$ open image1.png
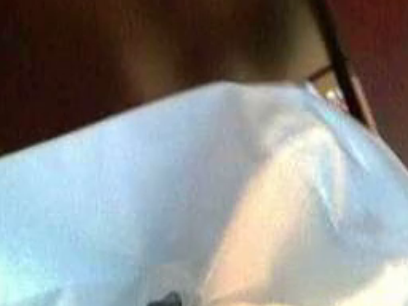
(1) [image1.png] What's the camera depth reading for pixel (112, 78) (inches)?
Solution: Its depth is about 20.4 inches.
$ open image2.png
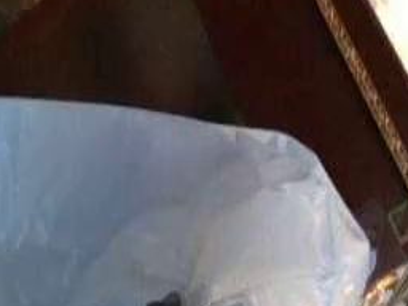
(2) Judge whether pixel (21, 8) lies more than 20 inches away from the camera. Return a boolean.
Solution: True
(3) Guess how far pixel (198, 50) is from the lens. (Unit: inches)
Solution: 25.2 inches, roughly.
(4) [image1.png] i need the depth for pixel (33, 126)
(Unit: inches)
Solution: I'd say 21.2 inches.
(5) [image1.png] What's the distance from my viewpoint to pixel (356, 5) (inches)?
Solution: Depth: 18.1 inches.
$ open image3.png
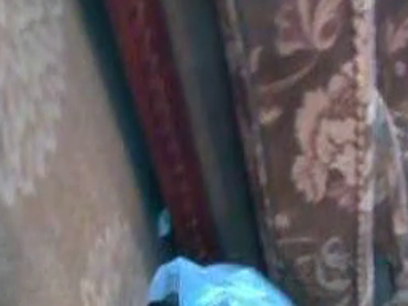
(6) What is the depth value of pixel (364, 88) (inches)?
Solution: Depth: 32.0 inches.
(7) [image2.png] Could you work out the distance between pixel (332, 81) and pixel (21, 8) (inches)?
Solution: ~29.0 inches
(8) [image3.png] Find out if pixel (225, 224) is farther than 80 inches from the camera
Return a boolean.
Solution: False
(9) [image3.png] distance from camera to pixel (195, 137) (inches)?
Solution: I'd estimate 37.1 inches.
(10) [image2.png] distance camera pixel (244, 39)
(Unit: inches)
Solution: 24.7 inches.
